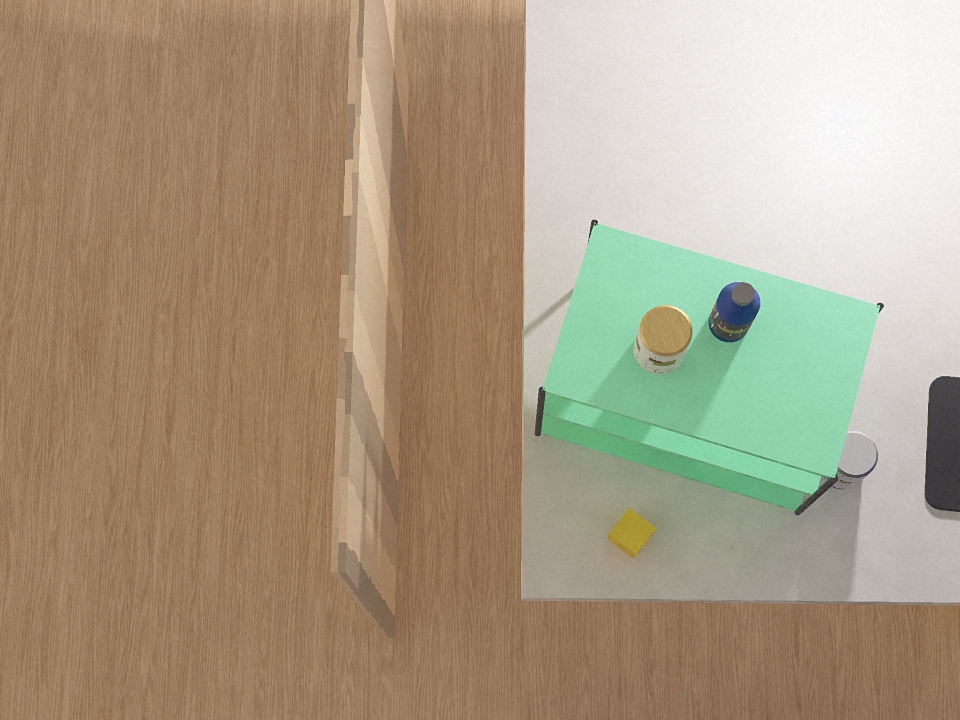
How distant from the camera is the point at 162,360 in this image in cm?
333.6

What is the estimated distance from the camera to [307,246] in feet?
11.13

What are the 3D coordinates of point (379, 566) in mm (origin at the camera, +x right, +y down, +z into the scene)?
(-172, 353, 2788)

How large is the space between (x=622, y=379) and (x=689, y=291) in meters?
0.17

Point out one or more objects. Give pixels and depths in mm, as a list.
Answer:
- can (662, 339): 2249 mm
- block (631, 533): 2540 mm

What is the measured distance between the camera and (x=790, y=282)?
2.38m

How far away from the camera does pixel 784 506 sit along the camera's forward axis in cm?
258.8

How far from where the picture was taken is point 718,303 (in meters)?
2.27

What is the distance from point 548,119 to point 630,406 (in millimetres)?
652

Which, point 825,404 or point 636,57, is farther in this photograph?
point 636,57

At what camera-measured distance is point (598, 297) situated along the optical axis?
2.38 meters

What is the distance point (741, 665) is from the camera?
3166mm

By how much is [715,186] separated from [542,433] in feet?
1.70

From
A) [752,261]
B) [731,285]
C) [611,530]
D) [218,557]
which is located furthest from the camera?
[218,557]

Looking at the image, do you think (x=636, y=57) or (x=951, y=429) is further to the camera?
(x=636, y=57)

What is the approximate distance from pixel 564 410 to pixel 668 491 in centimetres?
25.2

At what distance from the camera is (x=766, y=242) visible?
2713 millimetres

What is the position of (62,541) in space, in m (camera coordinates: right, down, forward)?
(-0.831, 0.361, 3.245)
